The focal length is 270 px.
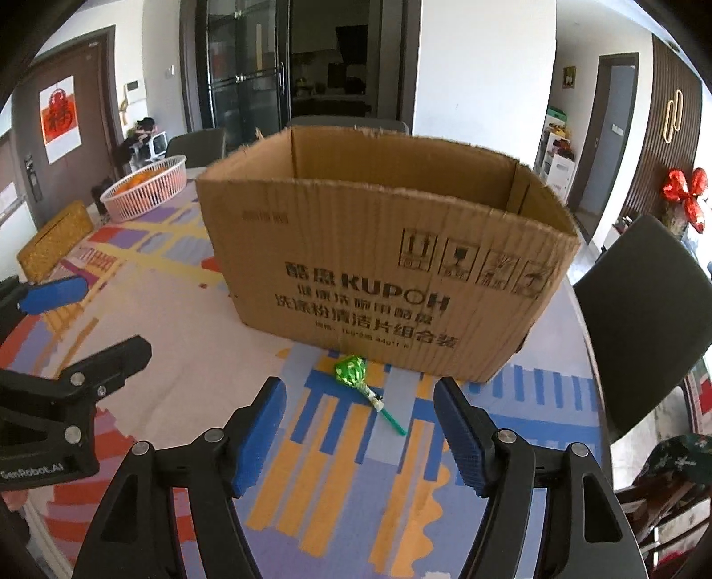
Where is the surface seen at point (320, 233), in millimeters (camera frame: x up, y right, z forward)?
(39, -21, 142)

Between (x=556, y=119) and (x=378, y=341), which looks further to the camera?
(x=556, y=119)

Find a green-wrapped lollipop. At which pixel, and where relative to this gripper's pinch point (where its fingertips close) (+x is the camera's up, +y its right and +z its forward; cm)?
(356,377), offset (-1.5, -0.4, 6.9)

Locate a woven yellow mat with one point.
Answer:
(54, 243)

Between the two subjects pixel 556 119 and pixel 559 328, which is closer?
pixel 559 328

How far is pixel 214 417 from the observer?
0.184 meters

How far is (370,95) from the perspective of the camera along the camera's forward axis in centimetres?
120.5

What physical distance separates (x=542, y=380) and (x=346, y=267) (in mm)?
209

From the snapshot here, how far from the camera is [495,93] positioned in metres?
0.807

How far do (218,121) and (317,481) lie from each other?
83.58 inches

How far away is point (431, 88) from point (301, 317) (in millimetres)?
1236

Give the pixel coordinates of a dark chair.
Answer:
[645, 321]

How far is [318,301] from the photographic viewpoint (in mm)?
186

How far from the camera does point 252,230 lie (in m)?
0.154

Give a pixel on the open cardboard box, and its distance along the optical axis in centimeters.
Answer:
(383, 267), 14.8 centimeters

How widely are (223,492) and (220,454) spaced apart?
16mm

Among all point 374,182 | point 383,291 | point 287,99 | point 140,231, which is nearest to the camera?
point 383,291

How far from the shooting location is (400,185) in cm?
24.8

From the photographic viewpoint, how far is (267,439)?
8.4cm

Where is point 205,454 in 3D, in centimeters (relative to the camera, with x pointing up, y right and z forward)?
(-4.2, -4.4, 6.1)

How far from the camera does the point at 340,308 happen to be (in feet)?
0.606
